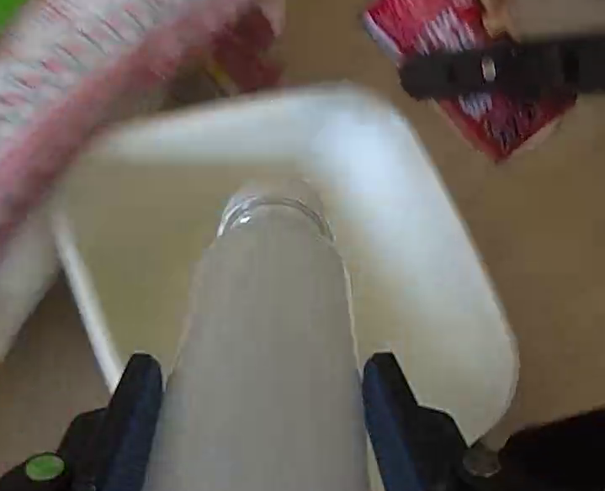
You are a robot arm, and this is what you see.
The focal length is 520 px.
In this picture, how far from the camera is the spot at pixel <360, 405>? Give it in cm. Format: JSON
=> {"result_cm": 10.5}
What is the range offset of the spot at pixel <35, 39> behind the frosted white plastic bottle at <252, 482>? Give it in cm. Format: JSON
=> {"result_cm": 10.0}
does the white bin at <418, 247> exceed 60 centimetres in distance from the camera
Format: JSON
=> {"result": false}
Depth estimate for the spot at pixel <280, 252>, please. Give it in cm. Format: JSON
=> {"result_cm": 12.5}
the camera and the spot at pixel <181, 195> less than 10 centimetres apart? Format: JSON
=> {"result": false}
Which is further off, the spot at pixel <45, 166> or the spot at pixel <394, 174>? Format: JSON
=> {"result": "spot at pixel <394, 174>"}
